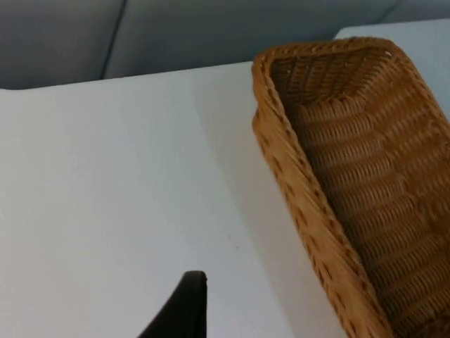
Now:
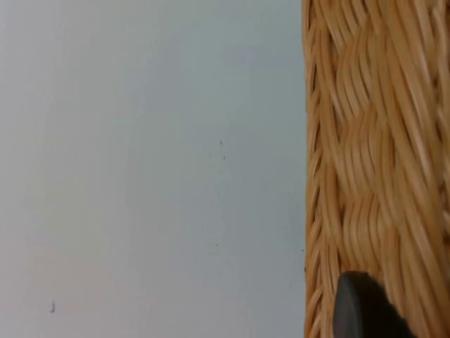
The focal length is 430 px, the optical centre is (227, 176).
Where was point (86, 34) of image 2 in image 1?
[92, 208]
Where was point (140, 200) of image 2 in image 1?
hidden
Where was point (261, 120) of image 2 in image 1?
[257, 197]
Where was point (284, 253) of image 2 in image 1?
[326, 300]
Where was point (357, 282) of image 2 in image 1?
on the gripper
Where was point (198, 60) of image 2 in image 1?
[186, 177]
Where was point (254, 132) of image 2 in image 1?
[255, 210]
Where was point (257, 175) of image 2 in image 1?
[275, 246]
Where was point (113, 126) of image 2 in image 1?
[146, 271]
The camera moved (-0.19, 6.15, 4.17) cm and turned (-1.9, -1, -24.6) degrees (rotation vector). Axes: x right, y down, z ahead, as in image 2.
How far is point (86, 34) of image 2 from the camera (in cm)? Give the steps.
Match in image 1: (92, 208)
Lens distortion: small
Without the rotation = (92, 208) rotated by (1.9, 1, 24.6) degrees = (102, 137)
Parallax in y = 137 − 34 = 103 px
Pixels from centre = 137 − 176 = -39 px
Depth = (focal length × move down − pixels from centre × move ahead) ÷ parallax = (430 × 6.15 − (-39) × 4.17) ÷ 103 = (2644.5 − (-162.63)) ÷ 103 = 2807.13 ÷ 103 = 27.3 cm
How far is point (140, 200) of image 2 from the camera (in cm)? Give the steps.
Match in image 1: hidden, so can't triangulate
Depth ≈ 27.9 cm
